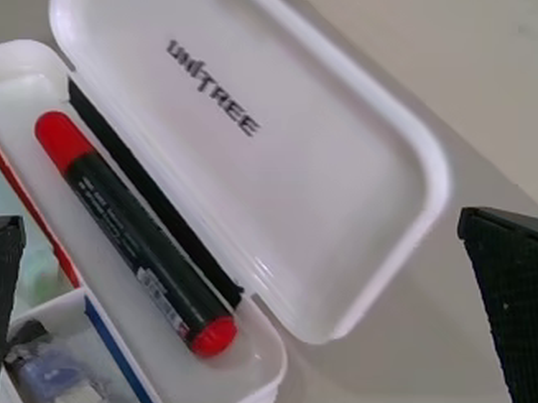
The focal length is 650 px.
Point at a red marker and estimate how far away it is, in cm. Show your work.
Location: (171, 282)
Edge pixels: (116, 246), (150, 218)
Apparent size = sqrt((150 - 116)^2 + (246 - 218)^2) = 44 px
Actual size ≈ 1.6 cm
Distance from the camera = focal length * actual size / apparent size = 650 * 1.6 / 44 = 23.6 cm
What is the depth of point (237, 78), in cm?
21.3
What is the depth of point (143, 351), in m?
0.213
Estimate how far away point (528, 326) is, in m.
0.083
